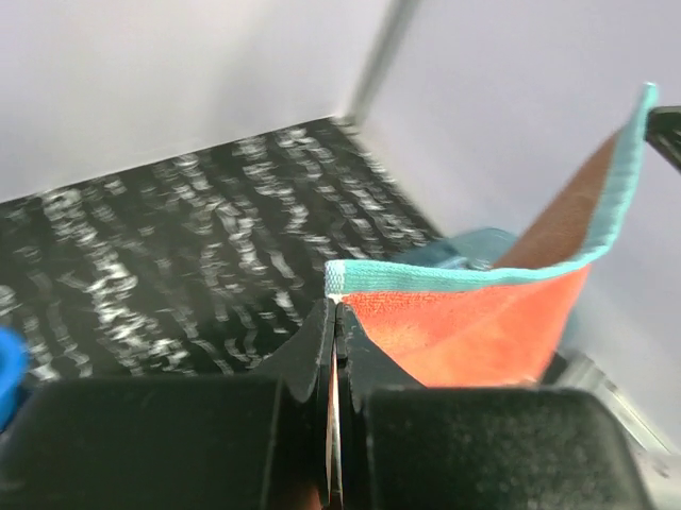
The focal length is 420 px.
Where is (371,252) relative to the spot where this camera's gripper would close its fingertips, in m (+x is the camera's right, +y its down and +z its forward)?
(0.058, -0.032, 0.640)

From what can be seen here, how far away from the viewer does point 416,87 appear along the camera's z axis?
2.837ft

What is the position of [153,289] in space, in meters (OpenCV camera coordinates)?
(-0.278, 0.045, 0.609)

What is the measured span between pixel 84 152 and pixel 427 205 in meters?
0.650

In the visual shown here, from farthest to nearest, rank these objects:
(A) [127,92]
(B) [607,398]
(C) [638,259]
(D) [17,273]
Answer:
(B) [607,398] → (C) [638,259] → (A) [127,92] → (D) [17,273]

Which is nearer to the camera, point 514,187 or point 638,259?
point 638,259

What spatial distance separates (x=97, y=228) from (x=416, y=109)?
0.652 meters

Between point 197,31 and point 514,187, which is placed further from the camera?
point 514,187

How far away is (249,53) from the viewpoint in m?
0.679

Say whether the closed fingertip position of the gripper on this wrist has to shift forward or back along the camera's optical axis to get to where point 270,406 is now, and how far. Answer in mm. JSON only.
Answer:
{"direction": "back", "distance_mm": 111}

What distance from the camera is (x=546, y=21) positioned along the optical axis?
0.647 meters

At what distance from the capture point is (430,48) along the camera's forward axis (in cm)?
80.6

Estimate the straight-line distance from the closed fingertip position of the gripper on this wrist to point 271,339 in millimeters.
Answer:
501

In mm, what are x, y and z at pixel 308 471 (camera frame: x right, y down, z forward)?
(-5, 33, 64)

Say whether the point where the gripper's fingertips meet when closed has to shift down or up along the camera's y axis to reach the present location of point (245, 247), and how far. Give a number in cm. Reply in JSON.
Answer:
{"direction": "up", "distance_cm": 3.9}

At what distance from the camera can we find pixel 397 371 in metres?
0.085

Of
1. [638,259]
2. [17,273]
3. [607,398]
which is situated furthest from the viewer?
[607,398]

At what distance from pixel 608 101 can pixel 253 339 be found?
647 mm

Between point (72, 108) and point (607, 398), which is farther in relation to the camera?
point (607, 398)

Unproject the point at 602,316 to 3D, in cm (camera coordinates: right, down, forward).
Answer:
(48.6, 10.7, 76.6)

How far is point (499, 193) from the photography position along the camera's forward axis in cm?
81.9

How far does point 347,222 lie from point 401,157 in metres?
0.258

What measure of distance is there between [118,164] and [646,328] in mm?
951

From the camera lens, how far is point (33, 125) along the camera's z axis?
545 mm

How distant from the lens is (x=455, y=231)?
0.904m

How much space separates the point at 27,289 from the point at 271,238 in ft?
1.173

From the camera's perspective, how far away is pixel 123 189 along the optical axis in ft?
2.245
